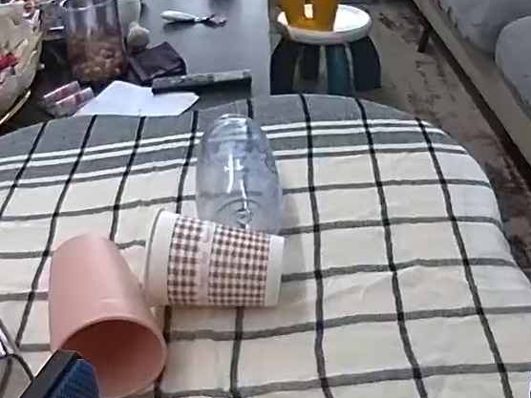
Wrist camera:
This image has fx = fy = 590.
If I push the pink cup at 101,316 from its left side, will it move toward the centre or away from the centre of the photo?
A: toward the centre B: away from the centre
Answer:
A
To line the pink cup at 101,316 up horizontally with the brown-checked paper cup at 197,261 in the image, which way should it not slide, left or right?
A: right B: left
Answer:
B
